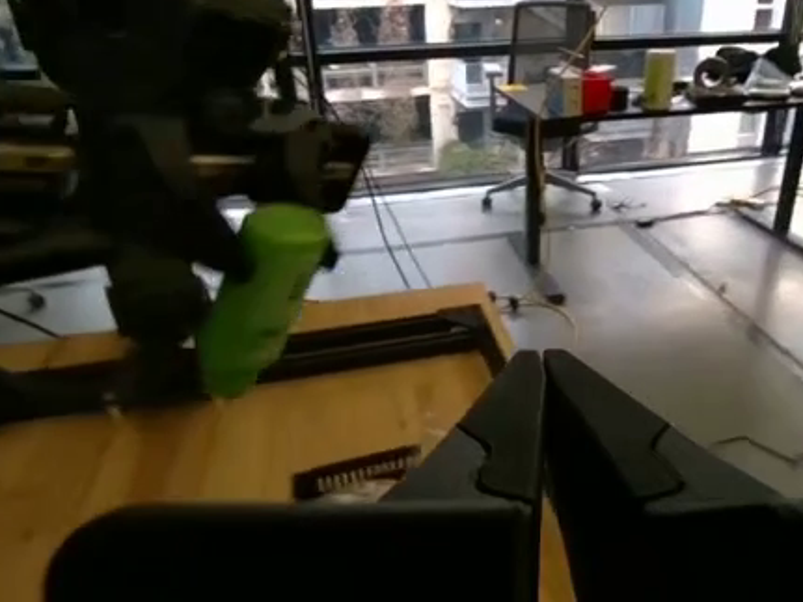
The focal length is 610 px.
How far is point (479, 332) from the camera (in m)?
0.765
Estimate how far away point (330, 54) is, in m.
3.405
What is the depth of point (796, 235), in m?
3.157
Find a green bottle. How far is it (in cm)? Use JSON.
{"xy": [284, 230], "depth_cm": 25.5}
